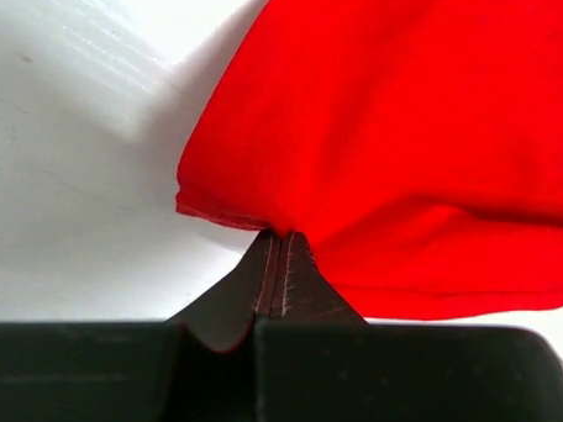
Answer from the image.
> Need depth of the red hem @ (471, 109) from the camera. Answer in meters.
~0.18 meters
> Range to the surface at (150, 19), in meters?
~0.13 meters
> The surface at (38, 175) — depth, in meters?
~0.14 meters
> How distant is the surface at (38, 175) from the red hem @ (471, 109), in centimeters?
~15 centimeters
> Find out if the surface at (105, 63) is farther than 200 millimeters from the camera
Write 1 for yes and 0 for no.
0
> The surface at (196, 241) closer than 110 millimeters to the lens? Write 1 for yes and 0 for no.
0
